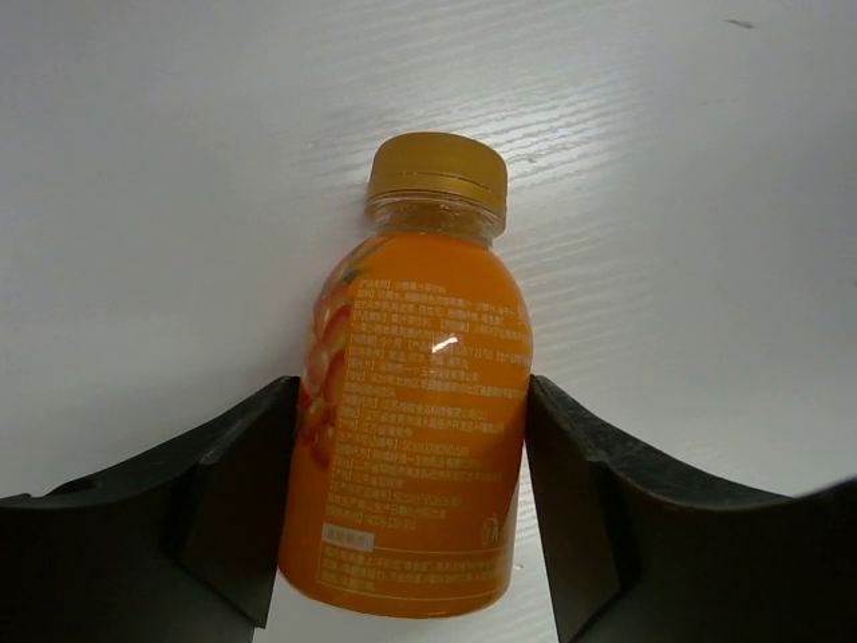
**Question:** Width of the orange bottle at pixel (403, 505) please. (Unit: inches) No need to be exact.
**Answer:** roughly 2 in

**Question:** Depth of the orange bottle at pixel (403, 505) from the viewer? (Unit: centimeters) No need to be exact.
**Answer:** roughly 11 cm

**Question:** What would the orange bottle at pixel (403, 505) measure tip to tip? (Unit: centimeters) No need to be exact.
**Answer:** roughly 11 cm

